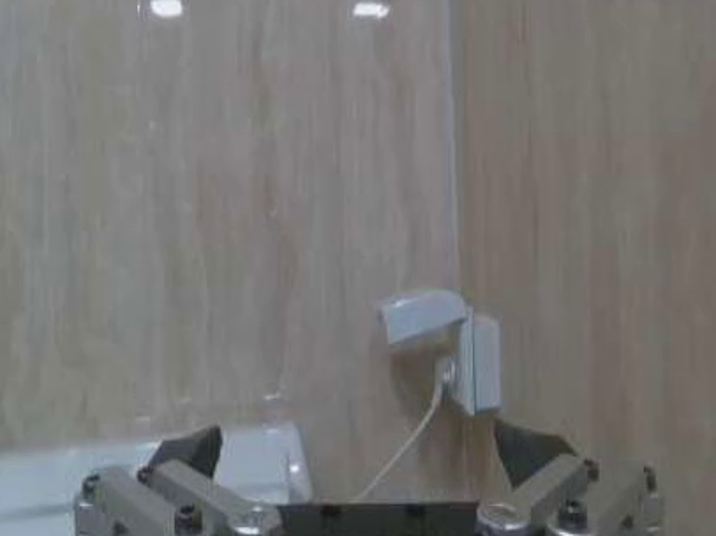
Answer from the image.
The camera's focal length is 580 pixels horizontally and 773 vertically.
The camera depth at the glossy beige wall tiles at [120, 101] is eighty-two centimetres.
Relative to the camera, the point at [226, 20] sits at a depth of eighty-five centimetres.
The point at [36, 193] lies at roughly eighty centimetres from the camera.
